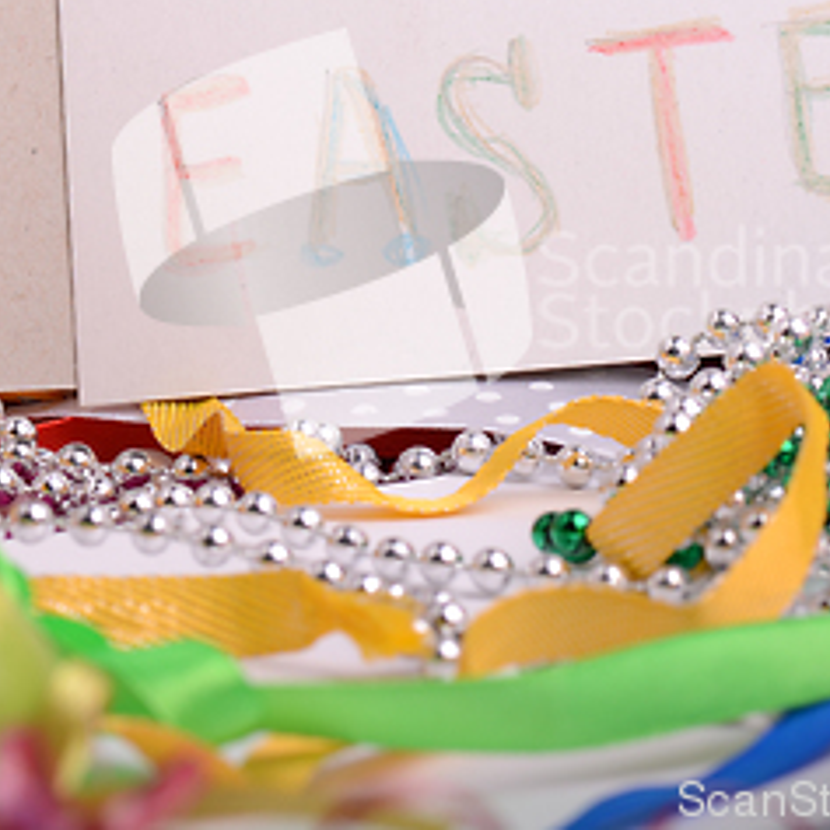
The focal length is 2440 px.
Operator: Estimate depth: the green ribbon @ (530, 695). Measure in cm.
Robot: 30.3
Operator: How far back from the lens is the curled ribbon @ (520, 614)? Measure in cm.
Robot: 32.7
